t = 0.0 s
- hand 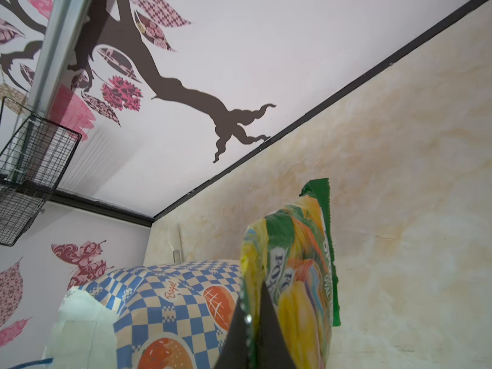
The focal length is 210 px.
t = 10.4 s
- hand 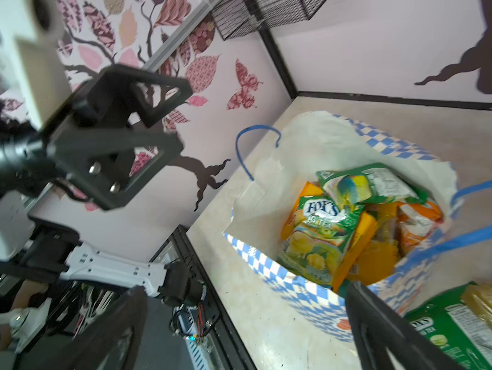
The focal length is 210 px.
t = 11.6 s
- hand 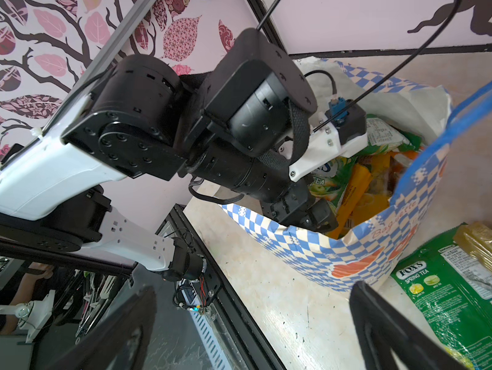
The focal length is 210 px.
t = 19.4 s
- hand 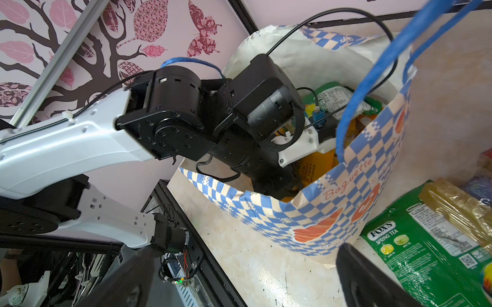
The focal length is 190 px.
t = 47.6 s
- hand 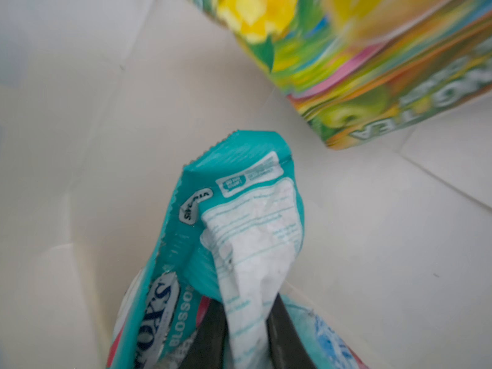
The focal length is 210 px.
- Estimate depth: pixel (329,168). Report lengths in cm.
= 11.5
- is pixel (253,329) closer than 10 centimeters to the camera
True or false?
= true
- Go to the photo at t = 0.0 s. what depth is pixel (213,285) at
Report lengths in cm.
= 23.4
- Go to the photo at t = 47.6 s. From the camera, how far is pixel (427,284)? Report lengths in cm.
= 11.0
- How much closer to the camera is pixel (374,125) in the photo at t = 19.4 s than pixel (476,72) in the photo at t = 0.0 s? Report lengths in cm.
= 11.4
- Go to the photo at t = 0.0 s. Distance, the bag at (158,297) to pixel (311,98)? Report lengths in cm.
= 46.2
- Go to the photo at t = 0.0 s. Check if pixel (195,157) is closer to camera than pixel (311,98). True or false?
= false
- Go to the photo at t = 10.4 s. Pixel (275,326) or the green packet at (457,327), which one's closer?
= green packet at (457,327)
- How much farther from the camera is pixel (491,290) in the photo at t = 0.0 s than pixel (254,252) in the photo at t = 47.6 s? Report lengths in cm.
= 12.5
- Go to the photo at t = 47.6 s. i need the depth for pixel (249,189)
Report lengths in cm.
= 8.6
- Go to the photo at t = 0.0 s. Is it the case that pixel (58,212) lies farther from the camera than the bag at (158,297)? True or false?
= true
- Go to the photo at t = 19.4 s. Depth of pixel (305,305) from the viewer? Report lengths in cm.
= 34.5
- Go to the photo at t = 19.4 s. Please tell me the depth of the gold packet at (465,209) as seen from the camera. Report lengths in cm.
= 24.4
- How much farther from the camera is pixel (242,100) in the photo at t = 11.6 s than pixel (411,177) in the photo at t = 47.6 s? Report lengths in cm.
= 4.2
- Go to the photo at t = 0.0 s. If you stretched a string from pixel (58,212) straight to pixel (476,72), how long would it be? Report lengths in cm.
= 106.0
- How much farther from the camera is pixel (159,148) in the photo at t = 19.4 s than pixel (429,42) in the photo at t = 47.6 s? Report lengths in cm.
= 14.7
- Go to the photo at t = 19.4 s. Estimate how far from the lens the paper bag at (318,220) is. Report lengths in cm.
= 18.1
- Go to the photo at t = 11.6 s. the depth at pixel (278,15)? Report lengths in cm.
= 72.1
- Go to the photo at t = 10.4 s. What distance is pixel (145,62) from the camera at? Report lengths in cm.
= 59.7
